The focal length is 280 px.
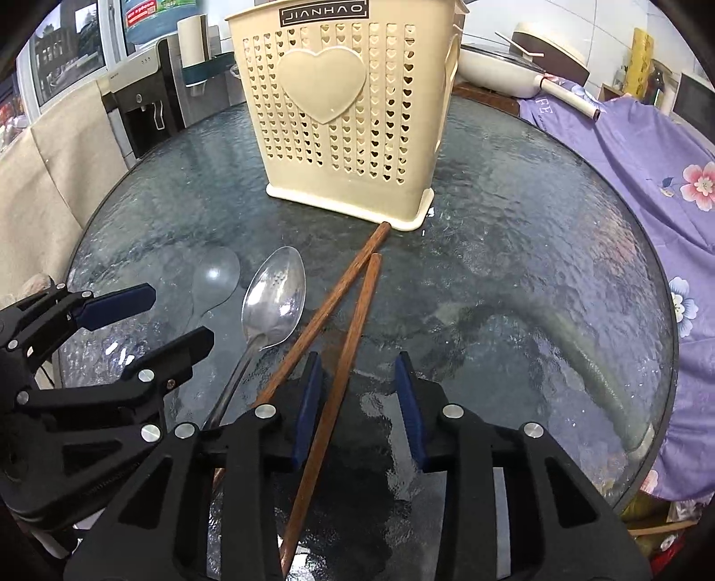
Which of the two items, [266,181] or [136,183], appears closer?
[266,181]

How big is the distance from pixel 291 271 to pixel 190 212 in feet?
0.50

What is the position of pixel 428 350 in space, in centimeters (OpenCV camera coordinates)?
(3.7, 3.2, 13.7)

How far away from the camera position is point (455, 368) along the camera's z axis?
0.429 feet

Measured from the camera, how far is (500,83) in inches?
19.81

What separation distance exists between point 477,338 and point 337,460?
0.10m

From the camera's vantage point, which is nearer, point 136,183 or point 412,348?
point 412,348

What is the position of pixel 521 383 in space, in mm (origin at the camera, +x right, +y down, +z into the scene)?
(89, 51, 123)

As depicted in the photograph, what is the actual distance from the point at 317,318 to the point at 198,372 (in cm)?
7.4

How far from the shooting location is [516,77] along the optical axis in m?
0.46

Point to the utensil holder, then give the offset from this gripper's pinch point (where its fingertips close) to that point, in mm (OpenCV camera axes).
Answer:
(344, 112), offset (-8, -138, 6)

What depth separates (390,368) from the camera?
0.13 m

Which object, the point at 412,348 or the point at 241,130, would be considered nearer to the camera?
the point at 412,348

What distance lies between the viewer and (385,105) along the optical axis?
0.12 metres

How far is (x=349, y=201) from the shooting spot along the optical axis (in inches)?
7.55

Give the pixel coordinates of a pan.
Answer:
(496,69)

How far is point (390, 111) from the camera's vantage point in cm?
12.8

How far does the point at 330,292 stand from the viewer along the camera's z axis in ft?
0.52

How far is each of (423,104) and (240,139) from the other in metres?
0.29
